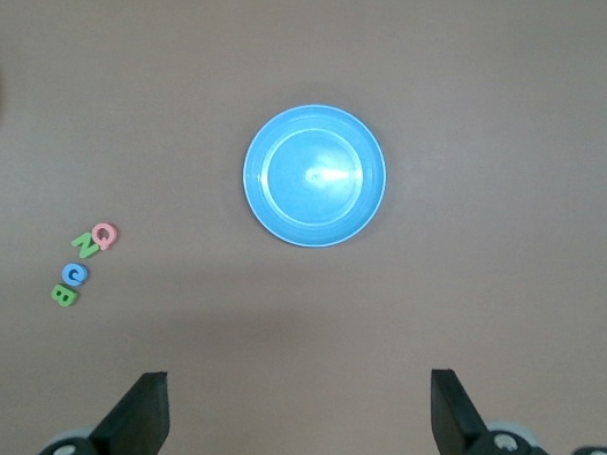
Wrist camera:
[INFO] the spot at pixel (70, 416) camera distance (centimetres): 67.9
[INFO] measured depth of the spot at pixel (465, 295) (centimetres): 63.9
[INFO] camera range to the spot at pixel (417, 401) (centimetres): 64.9
[INFO] the spot at pixel (153, 336) camera distance (centimetres): 66.8
[INFO] d(the spot at pixel (83, 249), the spot at pixel (422, 330)) (centimetres): 50.7
